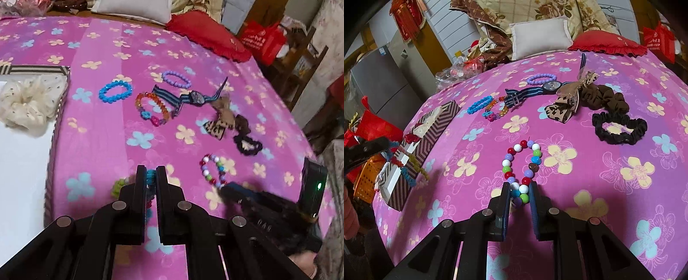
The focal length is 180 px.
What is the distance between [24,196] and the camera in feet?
0.498

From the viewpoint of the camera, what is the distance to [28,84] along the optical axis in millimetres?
204

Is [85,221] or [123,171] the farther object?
[123,171]

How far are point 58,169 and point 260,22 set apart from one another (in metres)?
1.650

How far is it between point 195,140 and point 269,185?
19.9 centimetres

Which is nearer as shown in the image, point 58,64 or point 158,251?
point 158,251

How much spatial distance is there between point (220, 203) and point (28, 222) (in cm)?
27.2

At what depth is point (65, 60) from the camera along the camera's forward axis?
31.4cm

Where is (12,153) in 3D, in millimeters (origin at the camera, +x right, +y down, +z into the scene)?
(-215, 23, 169)

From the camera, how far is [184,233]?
6.9 cm

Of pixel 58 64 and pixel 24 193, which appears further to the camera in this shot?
pixel 58 64

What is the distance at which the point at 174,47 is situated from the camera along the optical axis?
1.781ft

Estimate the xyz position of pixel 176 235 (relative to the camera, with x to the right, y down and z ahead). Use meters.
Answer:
(0.003, 0.040, 0.068)

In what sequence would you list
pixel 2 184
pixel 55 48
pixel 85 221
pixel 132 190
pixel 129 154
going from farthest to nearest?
pixel 55 48 > pixel 129 154 > pixel 2 184 > pixel 132 190 > pixel 85 221

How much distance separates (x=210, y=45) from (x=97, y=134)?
2.079 ft

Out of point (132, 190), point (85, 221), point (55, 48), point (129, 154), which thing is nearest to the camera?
point (85, 221)

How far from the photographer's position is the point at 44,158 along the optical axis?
0.623 feet

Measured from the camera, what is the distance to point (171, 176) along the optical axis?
26.1cm

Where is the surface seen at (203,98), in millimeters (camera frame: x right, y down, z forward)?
(74, -95, 398)

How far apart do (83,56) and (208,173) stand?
0.368 meters

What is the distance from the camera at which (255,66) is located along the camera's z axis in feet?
2.532

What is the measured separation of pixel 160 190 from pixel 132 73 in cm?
33.8

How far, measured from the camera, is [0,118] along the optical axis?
0.533 feet
